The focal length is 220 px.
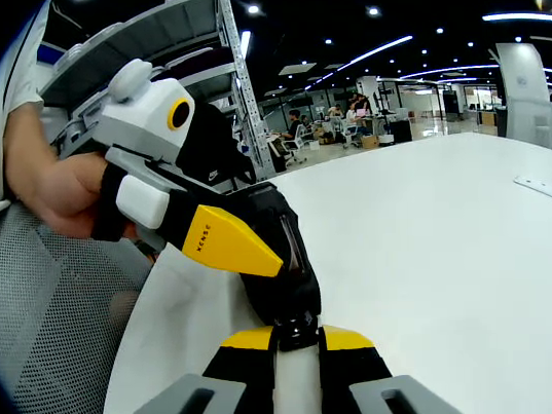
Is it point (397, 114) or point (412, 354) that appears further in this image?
point (397, 114)

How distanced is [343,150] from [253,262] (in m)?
4.554

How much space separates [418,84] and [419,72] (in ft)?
1.410

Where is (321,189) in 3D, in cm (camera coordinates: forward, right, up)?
(37.5, 7.9, 3.1)

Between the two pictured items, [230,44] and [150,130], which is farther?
[230,44]

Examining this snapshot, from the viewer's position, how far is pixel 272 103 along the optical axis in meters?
5.331

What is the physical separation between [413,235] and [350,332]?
139 millimetres

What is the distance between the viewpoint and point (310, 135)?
5.280m

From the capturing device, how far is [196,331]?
0.147m

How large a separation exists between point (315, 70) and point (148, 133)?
6092 mm

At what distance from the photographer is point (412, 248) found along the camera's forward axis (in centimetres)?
16.5

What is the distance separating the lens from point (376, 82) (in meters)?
4.753

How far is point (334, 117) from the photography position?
4.793m

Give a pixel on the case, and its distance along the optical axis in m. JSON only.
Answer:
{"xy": [298, 295], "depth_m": 0.119}

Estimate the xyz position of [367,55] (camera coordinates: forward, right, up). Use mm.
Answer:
(4183, 2183, 3883)

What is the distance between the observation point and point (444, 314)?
0.094m

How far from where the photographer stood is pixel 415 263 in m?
0.147

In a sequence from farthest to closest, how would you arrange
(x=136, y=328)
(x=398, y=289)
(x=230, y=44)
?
(x=230, y=44), (x=136, y=328), (x=398, y=289)
